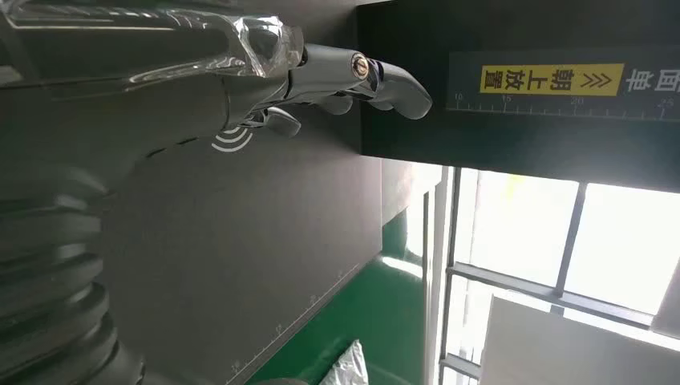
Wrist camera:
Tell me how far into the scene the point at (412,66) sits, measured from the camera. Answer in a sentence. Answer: It's 11.8 inches away.
